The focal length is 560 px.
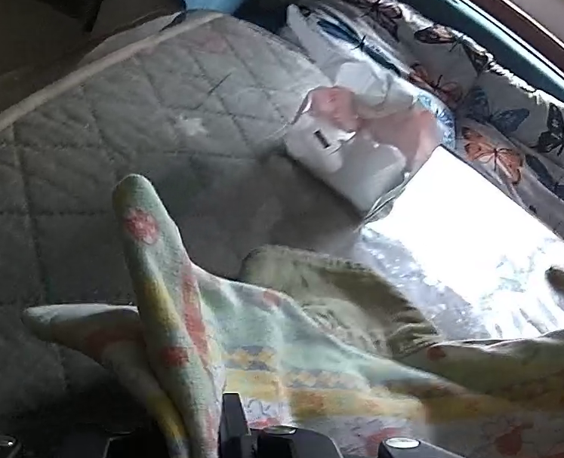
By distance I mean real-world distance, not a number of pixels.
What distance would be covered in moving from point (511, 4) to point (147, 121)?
1983mm

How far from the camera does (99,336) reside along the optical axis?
0.447 ft

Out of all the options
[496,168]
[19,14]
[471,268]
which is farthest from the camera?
[19,14]

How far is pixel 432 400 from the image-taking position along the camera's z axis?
0.778ft

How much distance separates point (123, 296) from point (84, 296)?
0.018 meters

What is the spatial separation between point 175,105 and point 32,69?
0.103 metres

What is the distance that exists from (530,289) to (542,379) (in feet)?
0.775

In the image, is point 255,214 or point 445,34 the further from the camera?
point 445,34

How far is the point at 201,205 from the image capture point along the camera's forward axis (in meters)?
0.317

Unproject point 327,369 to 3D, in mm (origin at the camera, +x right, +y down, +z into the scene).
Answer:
(19, 55, 216)

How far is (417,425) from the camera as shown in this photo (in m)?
0.223

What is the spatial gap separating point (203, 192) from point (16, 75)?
0.150m

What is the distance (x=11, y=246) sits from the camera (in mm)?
231

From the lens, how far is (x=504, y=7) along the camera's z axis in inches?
73.45

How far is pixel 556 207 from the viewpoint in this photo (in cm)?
161.1

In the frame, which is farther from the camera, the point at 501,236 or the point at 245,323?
the point at 501,236

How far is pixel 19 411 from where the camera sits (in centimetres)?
17.9

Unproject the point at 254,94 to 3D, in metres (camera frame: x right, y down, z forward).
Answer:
(-0.021, -0.112, 0.457)

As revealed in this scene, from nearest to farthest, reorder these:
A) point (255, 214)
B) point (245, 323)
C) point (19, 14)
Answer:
point (245, 323) → point (255, 214) → point (19, 14)

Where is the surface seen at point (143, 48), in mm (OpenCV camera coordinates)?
(-108, -148, 431)

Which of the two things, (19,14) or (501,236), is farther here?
(19,14)

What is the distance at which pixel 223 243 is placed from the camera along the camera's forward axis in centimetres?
30.3

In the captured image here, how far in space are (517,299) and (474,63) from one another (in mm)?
1363
